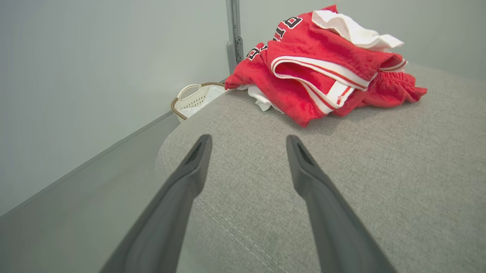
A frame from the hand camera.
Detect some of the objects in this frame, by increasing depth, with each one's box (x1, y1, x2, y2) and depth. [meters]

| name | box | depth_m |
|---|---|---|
| white cloth | [312, 10, 404, 52] | 0.218 |
| white cloth | [237, 85, 284, 113] | 0.255 |
| white cloth | [178, 85, 225, 118] | 0.756 |
| beige laundry basket | [171, 82, 224, 123] | 0.771 |

